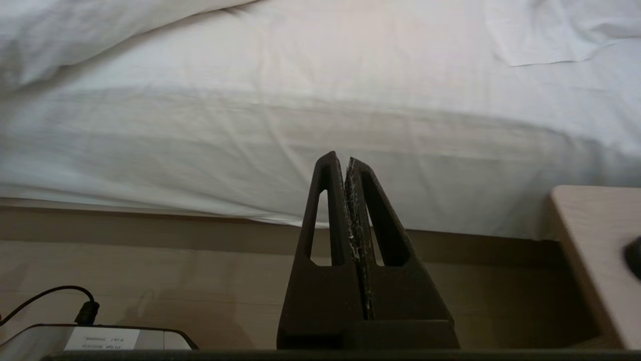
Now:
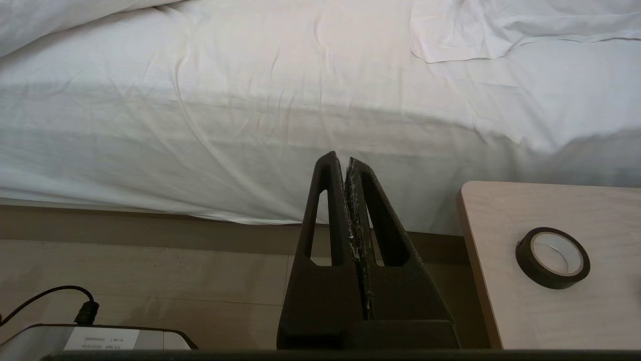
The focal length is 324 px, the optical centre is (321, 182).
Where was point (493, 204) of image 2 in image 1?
[587, 209]
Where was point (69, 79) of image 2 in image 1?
[149, 83]
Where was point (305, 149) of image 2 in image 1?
[386, 153]
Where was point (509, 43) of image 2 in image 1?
[594, 45]
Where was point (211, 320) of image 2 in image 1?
[253, 323]
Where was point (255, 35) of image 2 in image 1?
[333, 37]
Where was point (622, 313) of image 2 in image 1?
out of view
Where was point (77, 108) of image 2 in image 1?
[155, 112]
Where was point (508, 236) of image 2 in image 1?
[611, 241]
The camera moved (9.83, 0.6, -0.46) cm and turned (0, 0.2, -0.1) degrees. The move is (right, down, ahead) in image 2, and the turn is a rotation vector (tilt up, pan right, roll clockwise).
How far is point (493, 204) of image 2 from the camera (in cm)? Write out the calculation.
In image 1: (587, 209)
Lens distortion: small
Without the rotation = (587, 209) rotated by (0, -0.2, 0.1) degrees = (585, 209)
Parallax in x = 585 - 493 = 92 px
Pixels from centre = 585 - 321 = 264 px
Depth = (focal length * move right - pixels from centre * move ahead) / parallax = (324 * 9.83 - 264 * (-0.46)) / 92 = (3184.92 - (-121.44)) / 92 = 3306.36 / 92 = 35.9 cm
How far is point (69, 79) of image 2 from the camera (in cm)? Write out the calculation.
In image 1: (149, 83)
Lens distortion: small
Without the rotation = (149, 83) rotated by (0, -0.2, 0.1) degrees = (148, 83)
Parallax in x = 148 - 69 = 79 px
Pixels from centre = 148 - 321 = -173 px
Depth = (focal length * move right - pixels from centre * move ahead) / parallax = (324 * 9.83 - (-173) * (-0.46)) / 79 = (3184.92 - 79.58) / 79 = 3105.34 / 79 = 39.3 cm
